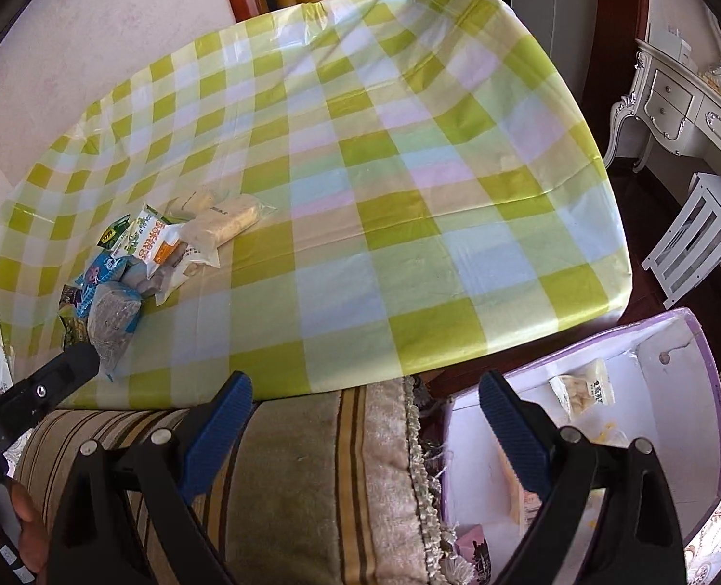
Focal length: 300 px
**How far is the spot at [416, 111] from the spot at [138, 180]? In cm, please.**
Roughly 44.5 cm

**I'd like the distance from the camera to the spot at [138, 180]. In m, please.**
Roughly 0.369 m

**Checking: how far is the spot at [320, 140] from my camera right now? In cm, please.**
Roughly 30.8 cm

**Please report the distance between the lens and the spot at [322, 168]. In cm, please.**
Roughly 27.8 cm

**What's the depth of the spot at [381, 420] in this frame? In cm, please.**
Roughly 16.4 cm

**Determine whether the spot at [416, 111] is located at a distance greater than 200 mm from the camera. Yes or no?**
Yes

